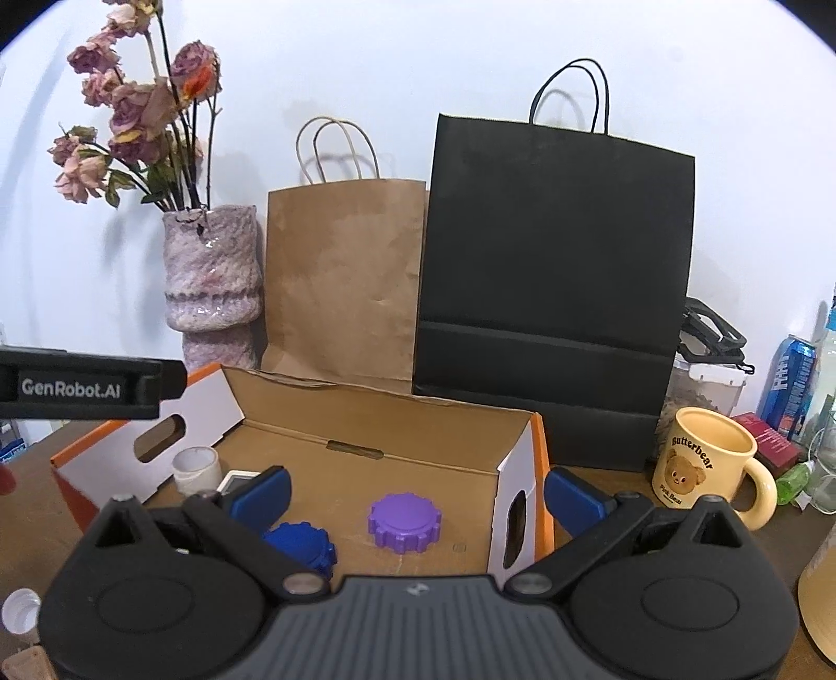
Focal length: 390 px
<question>Suppose the yellow bear mug got nudged directly away from the purple gear-shaped lid. Would it move to the left or right in the image?
Options: left | right</question>
<answer>right</answer>
<question>If you cut the photo vertically between the purple gear-shaped lid and the yellow bear mug, would the yellow bear mug be on the right-hand piece?
Options: yes | no</question>
<answer>yes</answer>
